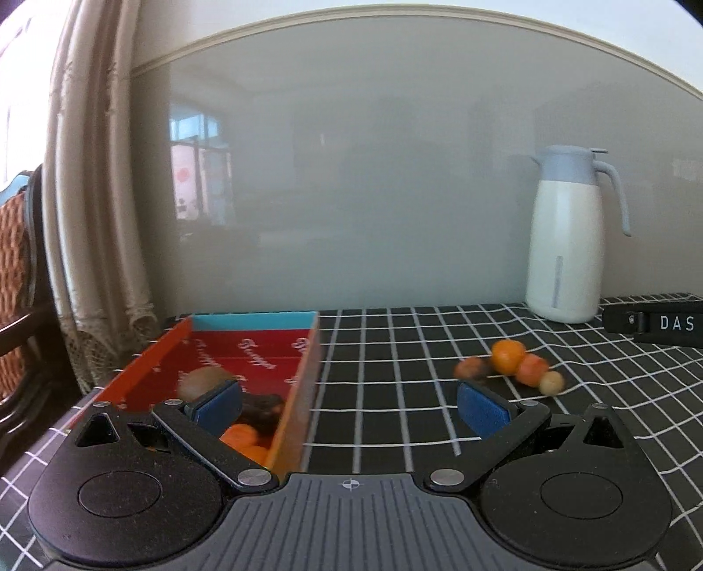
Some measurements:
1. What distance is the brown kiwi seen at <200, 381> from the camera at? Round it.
Its depth is about 25 cm.
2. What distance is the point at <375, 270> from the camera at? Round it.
Its depth is about 53 cm.
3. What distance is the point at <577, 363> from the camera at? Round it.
Its depth is about 30 cm.
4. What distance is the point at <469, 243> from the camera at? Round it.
Its depth is about 50 cm.
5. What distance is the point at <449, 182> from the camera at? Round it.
Its depth is about 48 cm.
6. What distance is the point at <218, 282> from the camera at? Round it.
Its depth is about 56 cm.
